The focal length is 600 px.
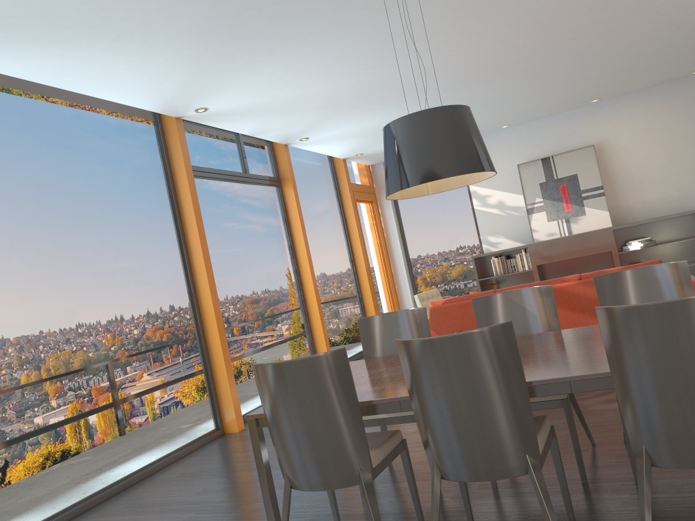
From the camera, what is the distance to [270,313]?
23.5 feet

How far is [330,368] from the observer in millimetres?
2491

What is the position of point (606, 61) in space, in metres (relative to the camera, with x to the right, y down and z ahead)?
(3.11, -2.33, 7.23)

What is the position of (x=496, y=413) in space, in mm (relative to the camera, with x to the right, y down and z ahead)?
(552, 587, 2232)

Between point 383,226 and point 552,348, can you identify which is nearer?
point 552,348

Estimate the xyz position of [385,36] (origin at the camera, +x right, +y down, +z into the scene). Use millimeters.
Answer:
(320, -1822, 5022)

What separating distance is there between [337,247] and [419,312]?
219 inches

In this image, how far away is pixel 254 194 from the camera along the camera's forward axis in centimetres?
741

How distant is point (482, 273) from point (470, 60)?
4.77 m

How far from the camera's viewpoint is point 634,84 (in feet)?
28.9

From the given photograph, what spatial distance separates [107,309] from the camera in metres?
4.91

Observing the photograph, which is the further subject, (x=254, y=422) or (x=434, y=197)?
(x=434, y=197)

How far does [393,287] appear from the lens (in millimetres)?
10773

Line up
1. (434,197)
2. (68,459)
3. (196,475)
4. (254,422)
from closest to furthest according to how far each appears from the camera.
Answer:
(254,422), (68,459), (196,475), (434,197)

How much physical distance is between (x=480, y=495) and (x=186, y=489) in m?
2.24

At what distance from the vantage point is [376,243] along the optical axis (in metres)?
10.7

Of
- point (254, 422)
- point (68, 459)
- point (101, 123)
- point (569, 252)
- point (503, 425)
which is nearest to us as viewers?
point (503, 425)

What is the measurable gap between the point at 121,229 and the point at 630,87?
7565 mm

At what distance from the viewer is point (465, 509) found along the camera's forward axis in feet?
9.25

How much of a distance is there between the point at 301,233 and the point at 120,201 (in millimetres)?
2994

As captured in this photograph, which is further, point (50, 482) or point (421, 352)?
point (50, 482)

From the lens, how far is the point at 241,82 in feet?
17.6

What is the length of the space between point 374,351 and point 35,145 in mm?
3023
